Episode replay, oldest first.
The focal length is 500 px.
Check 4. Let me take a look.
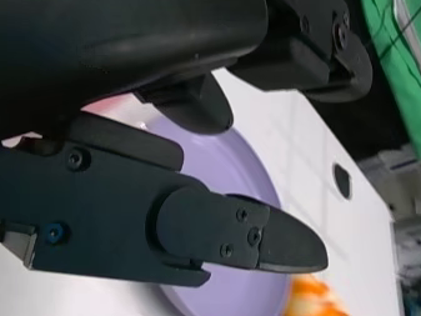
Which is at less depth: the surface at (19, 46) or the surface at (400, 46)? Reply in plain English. That's the surface at (19, 46).
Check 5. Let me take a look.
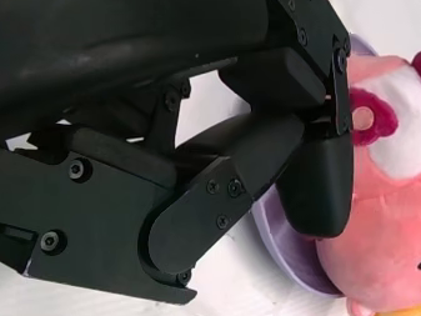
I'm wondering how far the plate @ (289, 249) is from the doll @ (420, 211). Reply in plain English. It comes to 9.4 centimeters.
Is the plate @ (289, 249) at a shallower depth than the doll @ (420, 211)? No
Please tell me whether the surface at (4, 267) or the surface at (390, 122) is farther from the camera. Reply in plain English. The surface at (390, 122), by depth.
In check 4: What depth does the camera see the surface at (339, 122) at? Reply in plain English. Maybe 109.4 centimeters.
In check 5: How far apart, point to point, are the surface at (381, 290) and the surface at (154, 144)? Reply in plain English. I'd say 25.3 centimeters.
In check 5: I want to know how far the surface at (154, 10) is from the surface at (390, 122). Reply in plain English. The distance is about 22.1 centimeters.
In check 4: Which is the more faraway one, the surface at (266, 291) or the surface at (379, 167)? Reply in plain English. Probably the surface at (379, 167).
